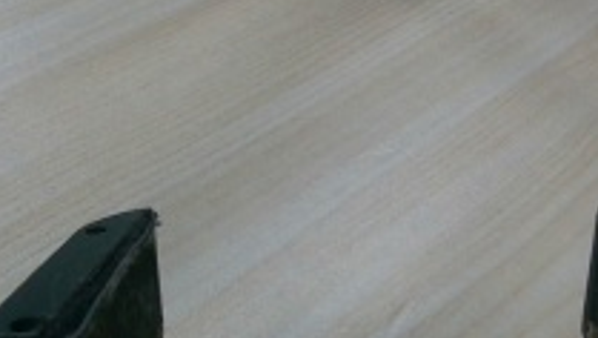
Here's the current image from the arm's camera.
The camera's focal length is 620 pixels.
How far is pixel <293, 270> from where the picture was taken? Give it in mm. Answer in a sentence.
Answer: Looking through the camera, pixel <293, 270> is about 140mm away.
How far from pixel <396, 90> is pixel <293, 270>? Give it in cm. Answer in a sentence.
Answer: The 3D distance between pixel <293, 270> and pixel <396, 90> comes to 6.3cm.
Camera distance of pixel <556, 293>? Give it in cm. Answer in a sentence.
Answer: From where the picture was taken, pixel <556, 293> is about 13.9cm away.
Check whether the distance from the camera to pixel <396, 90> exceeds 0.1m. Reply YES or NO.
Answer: YES
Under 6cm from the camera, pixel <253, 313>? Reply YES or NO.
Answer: NO
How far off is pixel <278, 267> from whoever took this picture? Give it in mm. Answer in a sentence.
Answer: In this image, the depth of pixel <278, 267> is roughly 141mm.
